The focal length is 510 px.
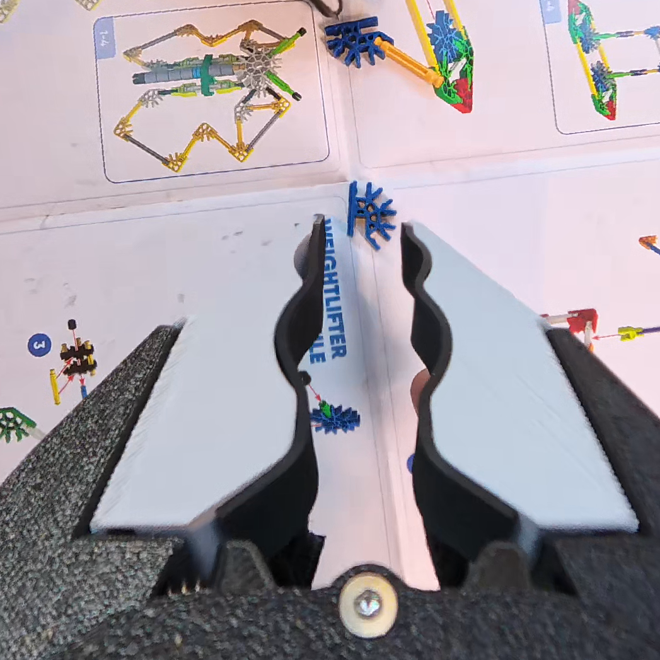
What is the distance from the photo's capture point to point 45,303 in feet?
0.53

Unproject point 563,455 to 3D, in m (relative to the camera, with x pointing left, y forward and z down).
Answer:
(-0.034, 0.072, 0.017)

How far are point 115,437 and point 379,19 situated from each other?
0.15 meters

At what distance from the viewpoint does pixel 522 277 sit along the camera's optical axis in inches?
6.18

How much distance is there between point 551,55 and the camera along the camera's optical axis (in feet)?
0.51

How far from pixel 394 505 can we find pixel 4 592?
0.11 metres

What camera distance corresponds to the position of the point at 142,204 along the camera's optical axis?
16.1cm

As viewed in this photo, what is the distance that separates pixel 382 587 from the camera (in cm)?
5.6

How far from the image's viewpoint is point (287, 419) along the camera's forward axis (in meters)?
0.08

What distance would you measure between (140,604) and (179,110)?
0.14 meters

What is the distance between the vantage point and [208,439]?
0.08 meters

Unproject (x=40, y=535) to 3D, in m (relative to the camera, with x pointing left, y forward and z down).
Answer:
(0.035, 0.068, 0.024)

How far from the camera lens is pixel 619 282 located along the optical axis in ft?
0.51

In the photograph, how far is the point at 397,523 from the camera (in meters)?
0.16

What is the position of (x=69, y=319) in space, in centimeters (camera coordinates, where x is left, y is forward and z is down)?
(7.8, 16.2, -0.4)
